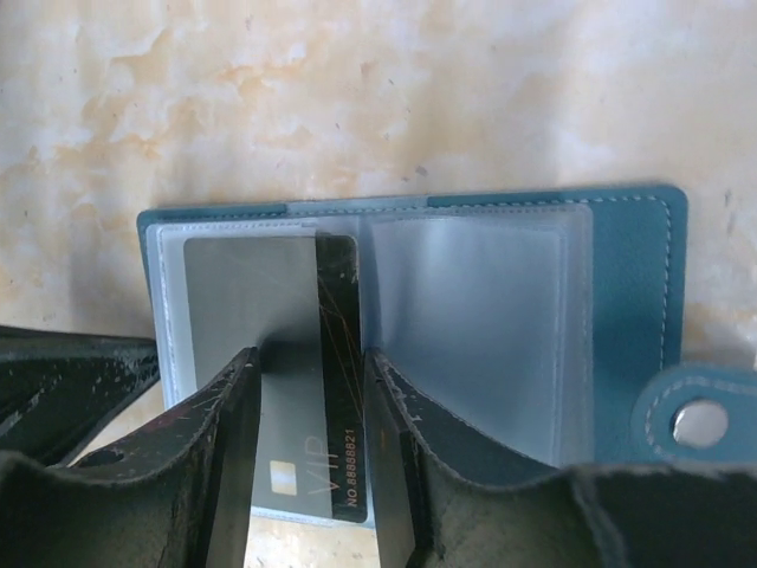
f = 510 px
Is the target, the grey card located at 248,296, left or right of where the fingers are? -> Left
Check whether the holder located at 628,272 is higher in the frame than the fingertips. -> Yes
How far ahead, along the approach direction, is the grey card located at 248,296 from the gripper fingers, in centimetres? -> Approximately 1.8 cm
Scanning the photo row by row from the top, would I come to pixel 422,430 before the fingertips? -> No
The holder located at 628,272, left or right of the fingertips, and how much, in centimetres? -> Right 7.5 cm
